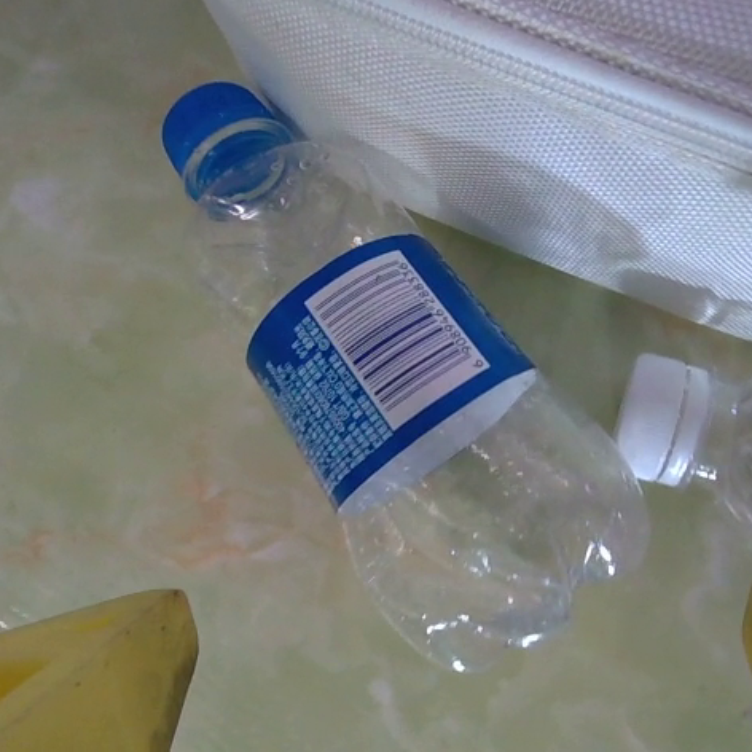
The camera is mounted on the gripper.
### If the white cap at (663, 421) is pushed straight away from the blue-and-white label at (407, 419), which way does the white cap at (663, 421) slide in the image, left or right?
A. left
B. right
B.

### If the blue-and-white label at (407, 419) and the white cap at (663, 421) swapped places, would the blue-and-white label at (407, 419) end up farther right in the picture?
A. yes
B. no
A.

